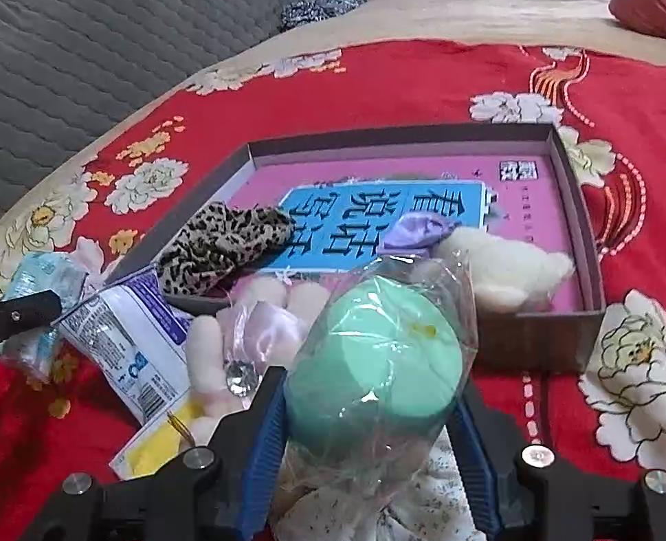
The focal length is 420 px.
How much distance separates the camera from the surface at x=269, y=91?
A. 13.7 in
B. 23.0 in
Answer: B. 23.0 in
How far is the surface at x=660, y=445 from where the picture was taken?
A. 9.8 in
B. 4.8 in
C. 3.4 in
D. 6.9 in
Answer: B. 4.8 in
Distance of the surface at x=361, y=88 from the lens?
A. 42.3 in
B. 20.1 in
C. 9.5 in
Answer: B. 20.1 in
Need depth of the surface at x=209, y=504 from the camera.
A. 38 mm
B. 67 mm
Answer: B. 67 mm
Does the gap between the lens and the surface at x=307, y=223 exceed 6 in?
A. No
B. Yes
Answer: B. Yes
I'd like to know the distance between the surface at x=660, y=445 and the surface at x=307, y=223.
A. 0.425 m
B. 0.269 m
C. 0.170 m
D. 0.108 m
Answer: B. 0.269 m
